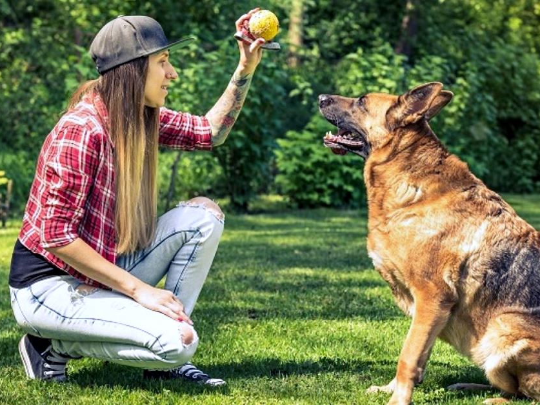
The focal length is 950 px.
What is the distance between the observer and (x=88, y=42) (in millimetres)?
18436

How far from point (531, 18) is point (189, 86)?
2074cm

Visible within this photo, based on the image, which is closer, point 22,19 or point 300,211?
point 300,211

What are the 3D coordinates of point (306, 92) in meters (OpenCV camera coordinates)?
(0.63, -1.87, 16.13)

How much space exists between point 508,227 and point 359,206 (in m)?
10.9

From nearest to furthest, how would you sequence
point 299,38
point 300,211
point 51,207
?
point 51,207, point 300,211, point 299,38

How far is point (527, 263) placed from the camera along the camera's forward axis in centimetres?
464

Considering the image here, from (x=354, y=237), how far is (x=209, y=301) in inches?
177

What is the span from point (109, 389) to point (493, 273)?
2.02 m

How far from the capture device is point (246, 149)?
14.3m

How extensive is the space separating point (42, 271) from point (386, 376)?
76.8 inches

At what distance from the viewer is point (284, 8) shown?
839 inches

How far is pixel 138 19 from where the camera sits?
4.69m

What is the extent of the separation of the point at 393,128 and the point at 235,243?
20.0ft

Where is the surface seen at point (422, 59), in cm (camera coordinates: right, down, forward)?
(279, -261, 1722)

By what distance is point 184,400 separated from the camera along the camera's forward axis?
468 cm

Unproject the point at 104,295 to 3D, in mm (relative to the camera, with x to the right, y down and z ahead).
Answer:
(-803, 452, 4641)

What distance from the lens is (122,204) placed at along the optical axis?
4677 millimetres

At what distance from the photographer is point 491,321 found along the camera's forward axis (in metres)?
4.58

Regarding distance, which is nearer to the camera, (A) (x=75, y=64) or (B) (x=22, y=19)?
(A) (x=75, y=64)

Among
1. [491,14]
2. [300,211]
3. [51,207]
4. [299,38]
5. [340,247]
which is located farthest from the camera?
[491,14]

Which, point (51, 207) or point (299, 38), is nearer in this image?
point (51, 207)

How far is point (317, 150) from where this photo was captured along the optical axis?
1497 cm
